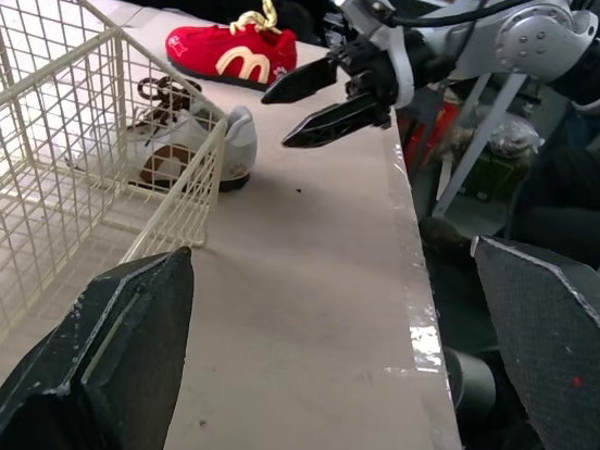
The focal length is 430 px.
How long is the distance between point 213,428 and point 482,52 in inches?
13.14

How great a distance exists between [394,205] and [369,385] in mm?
199

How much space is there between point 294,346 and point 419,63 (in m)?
0.23

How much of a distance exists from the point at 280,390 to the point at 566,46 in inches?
12.67

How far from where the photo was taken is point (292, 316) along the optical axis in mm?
297

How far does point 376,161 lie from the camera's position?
1.566 ft

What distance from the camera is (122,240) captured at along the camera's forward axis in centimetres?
31.3

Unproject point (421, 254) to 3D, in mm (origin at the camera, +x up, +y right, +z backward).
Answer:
(-26, 106, -374)

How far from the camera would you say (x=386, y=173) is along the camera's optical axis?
46.2cm

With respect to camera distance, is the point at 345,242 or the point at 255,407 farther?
the point at 345,242

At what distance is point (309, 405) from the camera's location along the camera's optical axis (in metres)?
0.25

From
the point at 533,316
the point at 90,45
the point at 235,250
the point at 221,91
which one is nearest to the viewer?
the point at 533,316

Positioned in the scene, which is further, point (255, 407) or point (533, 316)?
point (255, 407)

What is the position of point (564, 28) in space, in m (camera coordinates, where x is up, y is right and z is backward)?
(0.144, 0.194, -0.319)

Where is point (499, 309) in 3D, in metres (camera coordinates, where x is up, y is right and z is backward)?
(-0.018, 0.042, -0.091)

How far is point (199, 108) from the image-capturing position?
336 millimetres

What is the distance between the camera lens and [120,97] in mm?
276

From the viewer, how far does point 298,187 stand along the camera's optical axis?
0.41 meters

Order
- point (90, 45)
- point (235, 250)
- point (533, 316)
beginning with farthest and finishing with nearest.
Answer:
1. point (235, 250)
2. point (90, 45)
3. point (533, 316)

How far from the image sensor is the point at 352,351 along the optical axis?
28.7 cm

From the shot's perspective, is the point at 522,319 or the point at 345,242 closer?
the point at 522,319

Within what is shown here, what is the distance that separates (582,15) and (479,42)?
0.236 ft

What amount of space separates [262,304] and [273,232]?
0.08m
